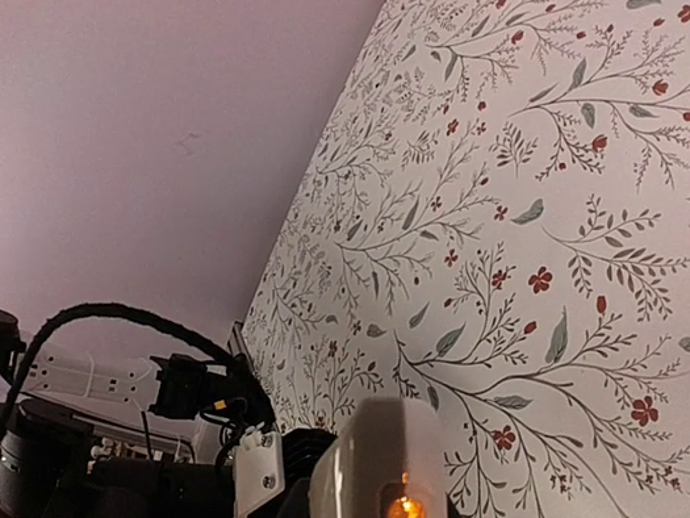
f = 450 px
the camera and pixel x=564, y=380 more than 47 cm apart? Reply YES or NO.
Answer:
NO.
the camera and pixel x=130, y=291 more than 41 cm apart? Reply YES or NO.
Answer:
YES.
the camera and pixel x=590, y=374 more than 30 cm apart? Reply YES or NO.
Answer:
NO.
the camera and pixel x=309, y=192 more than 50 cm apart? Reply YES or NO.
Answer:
YES.
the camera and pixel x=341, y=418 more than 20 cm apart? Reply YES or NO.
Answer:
YES.
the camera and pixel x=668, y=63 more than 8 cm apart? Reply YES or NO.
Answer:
YES.
